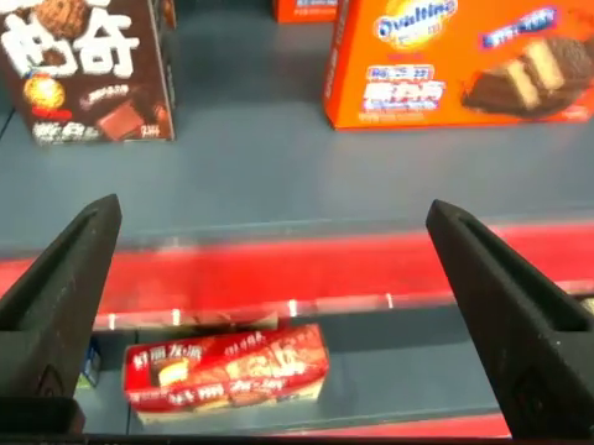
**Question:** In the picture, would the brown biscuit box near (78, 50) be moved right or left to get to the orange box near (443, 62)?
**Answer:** Right.

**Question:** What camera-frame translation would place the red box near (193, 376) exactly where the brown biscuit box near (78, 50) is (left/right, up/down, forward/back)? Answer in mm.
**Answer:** Left by 33 mm, then up by 275 mm, then back by 233 mm.

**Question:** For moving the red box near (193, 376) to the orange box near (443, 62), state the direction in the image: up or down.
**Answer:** Up.

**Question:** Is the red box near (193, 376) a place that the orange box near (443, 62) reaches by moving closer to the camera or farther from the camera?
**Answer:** Farther.

